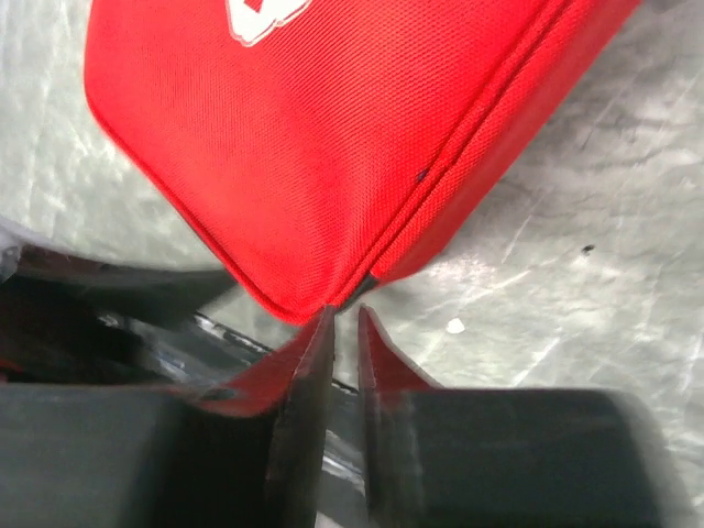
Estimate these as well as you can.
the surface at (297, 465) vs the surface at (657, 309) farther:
the surface at (657, 309)
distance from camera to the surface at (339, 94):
17 cm
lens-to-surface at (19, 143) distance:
52 cm
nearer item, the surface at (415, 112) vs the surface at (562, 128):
the surface at (415, 112)
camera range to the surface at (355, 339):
31 cm
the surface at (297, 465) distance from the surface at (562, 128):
21 cm
